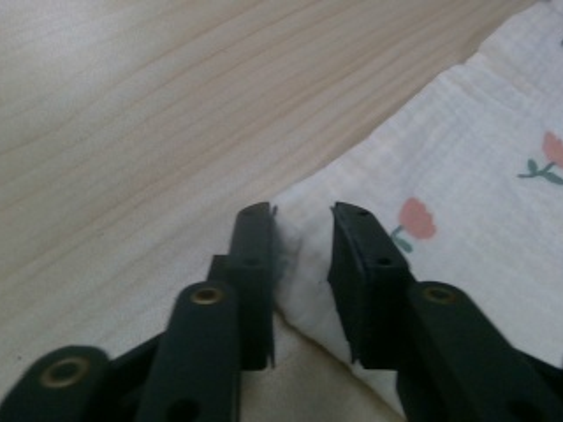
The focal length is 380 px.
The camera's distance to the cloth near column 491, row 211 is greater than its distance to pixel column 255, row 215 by 44 millimeters.
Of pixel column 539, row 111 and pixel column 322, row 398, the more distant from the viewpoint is pixel column 539, row 111.
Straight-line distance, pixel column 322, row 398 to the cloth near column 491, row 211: 89 millimeters.
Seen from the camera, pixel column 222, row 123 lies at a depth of 133 millimeters.
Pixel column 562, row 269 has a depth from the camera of 132 millimeters.
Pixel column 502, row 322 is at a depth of 117 millimeters.
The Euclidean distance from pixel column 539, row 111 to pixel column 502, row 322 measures 103 millimeters.
